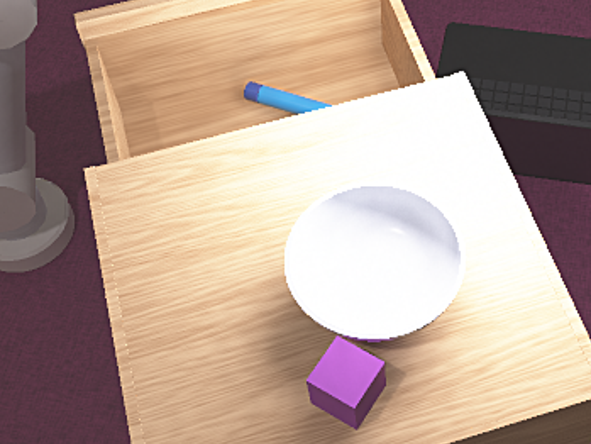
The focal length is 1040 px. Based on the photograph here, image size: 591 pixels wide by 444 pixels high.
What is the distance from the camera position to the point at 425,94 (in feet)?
2.26

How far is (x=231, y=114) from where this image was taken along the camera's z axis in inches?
32.55

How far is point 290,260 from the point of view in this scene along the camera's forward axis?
23.55 inches

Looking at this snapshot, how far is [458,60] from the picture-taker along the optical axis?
138.3 centimetres

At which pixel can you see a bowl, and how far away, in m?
[375,260], 0.619 m

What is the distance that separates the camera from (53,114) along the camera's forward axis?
4.630ft

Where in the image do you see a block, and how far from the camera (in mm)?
(346, 382), 550 mm

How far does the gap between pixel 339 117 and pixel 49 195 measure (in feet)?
2.28

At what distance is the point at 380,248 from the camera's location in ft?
2.04

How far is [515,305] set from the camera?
0.60 metres

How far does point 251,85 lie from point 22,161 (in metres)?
0.45

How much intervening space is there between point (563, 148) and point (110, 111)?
22.99 inches

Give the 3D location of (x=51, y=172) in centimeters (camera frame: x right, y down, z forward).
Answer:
(-31.2, -6.5, 135.9)

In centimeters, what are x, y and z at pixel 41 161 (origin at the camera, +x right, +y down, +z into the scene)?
(-32.8, -7.8, 137.0)

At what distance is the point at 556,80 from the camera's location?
1.35m

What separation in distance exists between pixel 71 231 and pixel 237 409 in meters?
0.76
